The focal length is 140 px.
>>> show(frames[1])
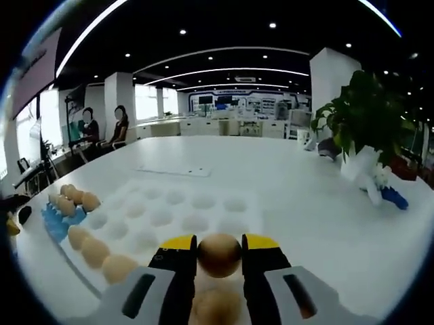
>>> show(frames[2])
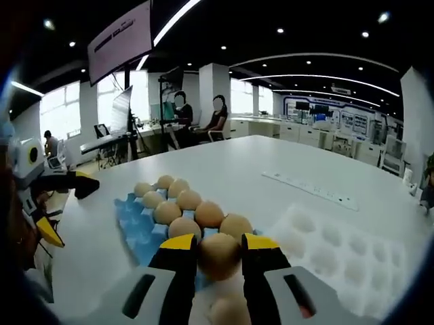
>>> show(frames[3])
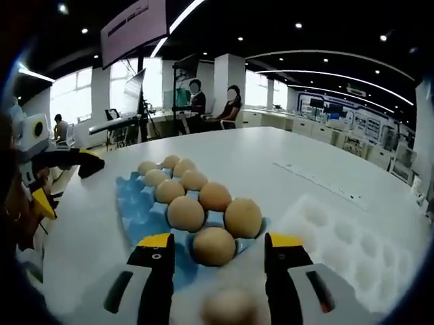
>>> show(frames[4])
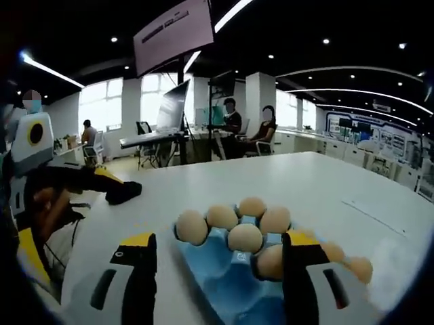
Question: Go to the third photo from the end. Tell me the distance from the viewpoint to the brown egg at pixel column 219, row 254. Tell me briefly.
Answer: It's about 0.09 m away.

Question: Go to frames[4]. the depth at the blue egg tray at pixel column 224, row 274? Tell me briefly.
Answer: 0.11 m from the camera.

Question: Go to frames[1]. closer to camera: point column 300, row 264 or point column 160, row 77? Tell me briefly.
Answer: Point column 300, row 264, it seems.

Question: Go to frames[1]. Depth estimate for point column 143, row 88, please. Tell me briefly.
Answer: The depth is 4.80 m.

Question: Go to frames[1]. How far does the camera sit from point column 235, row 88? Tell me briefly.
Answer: I'd say 5.83 m.

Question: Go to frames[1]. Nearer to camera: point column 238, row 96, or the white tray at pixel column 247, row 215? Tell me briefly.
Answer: The white tray at pixel column 247, row 215 is closer to the camera.

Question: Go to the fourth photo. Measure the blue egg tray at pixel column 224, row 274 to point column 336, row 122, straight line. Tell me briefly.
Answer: Approximately 7.79 m.

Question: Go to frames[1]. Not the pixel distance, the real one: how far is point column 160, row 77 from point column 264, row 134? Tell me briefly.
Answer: About 5.23 m, straight-line.

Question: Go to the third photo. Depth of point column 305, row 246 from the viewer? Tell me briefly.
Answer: Approximately 0.11 m.

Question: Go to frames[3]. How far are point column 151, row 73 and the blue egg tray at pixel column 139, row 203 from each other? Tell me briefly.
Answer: Around 4.87 m.

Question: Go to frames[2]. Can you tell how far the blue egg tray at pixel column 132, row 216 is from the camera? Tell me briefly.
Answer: 0.20 m, roughly.

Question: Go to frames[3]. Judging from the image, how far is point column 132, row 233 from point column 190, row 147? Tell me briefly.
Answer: About 0.40 m, straight-line.

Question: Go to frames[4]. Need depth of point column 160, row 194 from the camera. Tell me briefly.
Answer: 0.32 m or so.

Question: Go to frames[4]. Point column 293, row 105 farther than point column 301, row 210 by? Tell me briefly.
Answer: I'd say 5.07 m.

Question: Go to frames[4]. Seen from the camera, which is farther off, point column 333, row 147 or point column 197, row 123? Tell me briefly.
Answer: Point column 197, row 123 is further.

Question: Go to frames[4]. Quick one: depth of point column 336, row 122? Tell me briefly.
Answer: I'd say 4.93 m.

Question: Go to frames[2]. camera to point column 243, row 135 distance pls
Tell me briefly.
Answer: 3.31 m.

